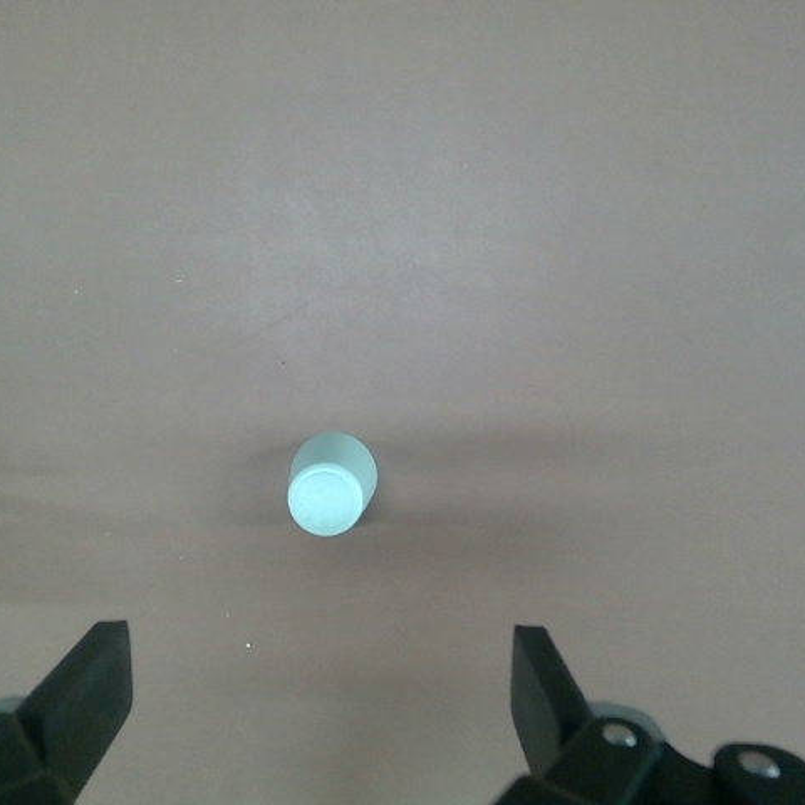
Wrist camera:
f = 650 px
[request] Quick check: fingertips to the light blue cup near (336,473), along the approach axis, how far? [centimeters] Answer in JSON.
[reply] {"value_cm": 30.9}
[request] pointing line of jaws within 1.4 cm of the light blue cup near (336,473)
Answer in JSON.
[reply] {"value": false}
